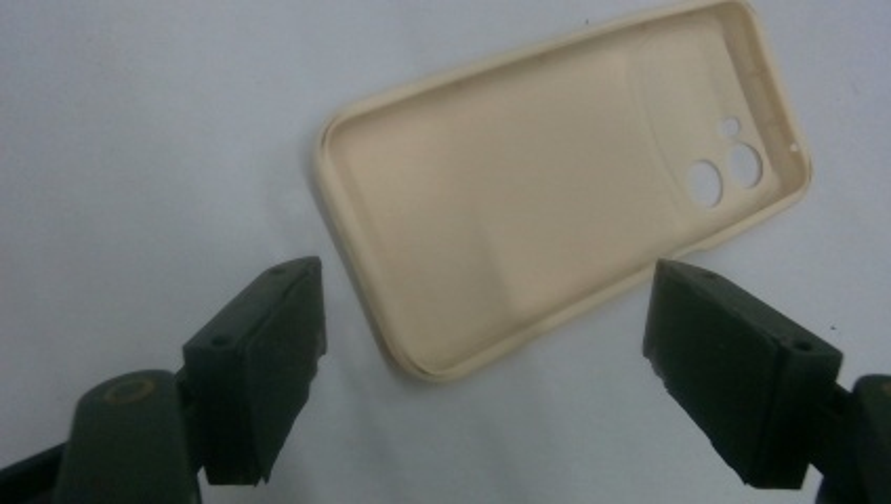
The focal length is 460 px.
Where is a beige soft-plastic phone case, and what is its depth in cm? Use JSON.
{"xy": [505, 171], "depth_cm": 14.7}
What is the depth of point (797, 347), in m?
0.07
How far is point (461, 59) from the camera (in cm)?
14.5
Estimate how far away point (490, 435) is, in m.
0.14
